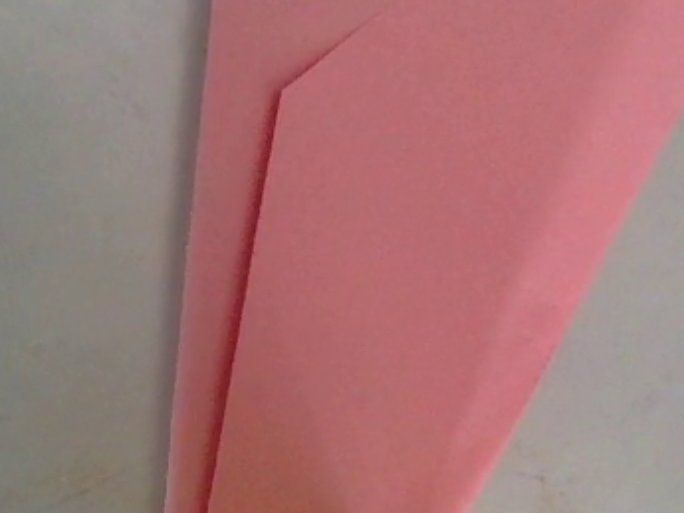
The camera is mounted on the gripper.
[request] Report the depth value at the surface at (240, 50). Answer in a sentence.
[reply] It's roughly 7.8cm from the lens.
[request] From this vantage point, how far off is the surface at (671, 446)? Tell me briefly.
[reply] Around 11.9cm.
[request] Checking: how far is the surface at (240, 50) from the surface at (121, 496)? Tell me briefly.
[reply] Around 4.6cm, point to point.
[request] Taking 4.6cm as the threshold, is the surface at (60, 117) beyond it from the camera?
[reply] Yes
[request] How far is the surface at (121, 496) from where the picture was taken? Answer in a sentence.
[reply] The camera is 7.7cm from the surface at (121, 496).
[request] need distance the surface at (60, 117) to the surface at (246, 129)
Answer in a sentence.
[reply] I'd say 1.8cm.
